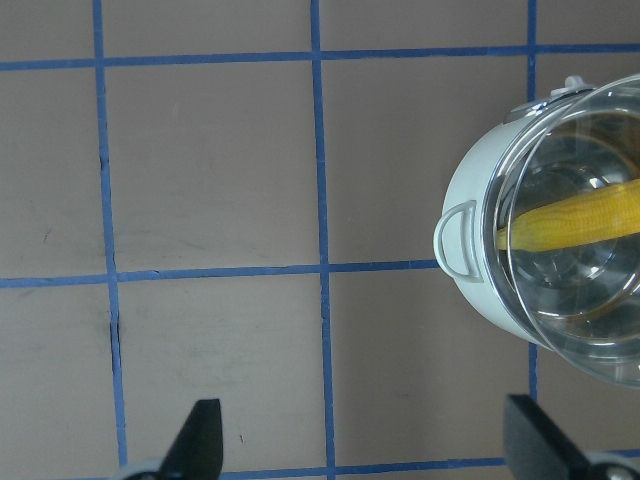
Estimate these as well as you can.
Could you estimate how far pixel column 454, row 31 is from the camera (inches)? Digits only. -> 20.2
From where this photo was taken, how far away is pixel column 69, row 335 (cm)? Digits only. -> 52.2
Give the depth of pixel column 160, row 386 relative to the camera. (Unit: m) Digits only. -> 0.528
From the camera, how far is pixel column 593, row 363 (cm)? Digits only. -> 40.5
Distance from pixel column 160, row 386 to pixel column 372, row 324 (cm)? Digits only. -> 25.2
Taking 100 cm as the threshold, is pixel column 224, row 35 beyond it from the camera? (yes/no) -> No.
